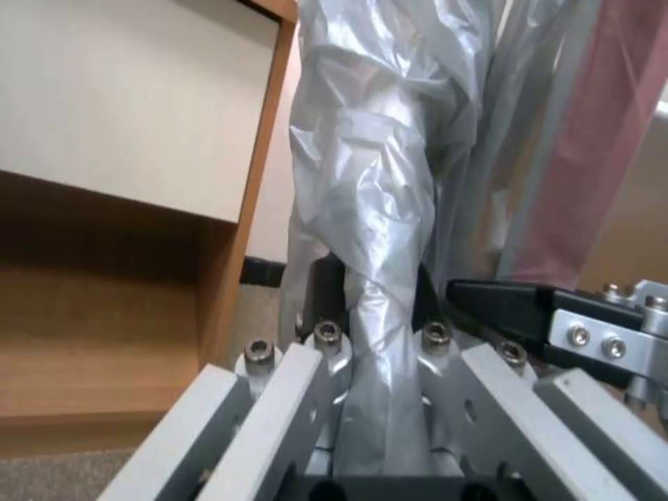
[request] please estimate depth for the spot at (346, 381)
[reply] Somewhere near 99mm.
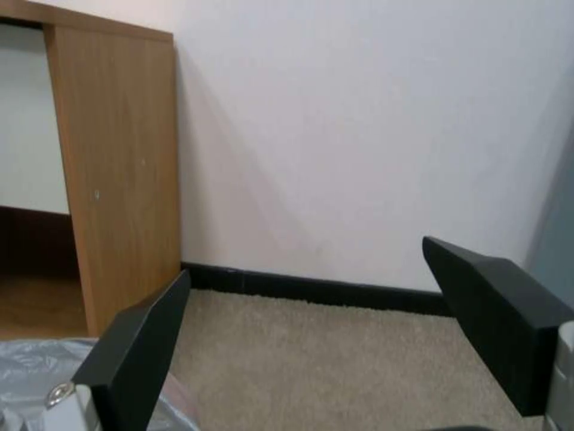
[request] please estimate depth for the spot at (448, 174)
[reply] Somewhere near 642mm.
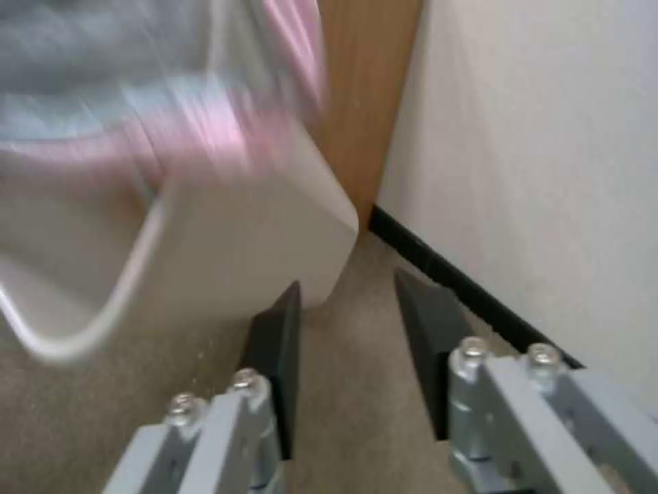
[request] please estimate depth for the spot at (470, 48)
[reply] Somewhere near 537mm.
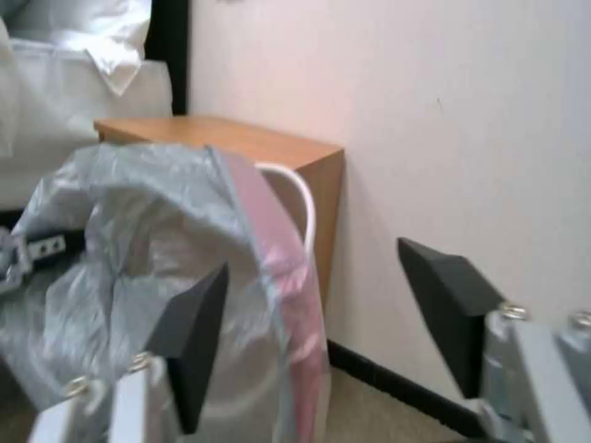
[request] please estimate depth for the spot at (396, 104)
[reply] Somewhere near 625mm.
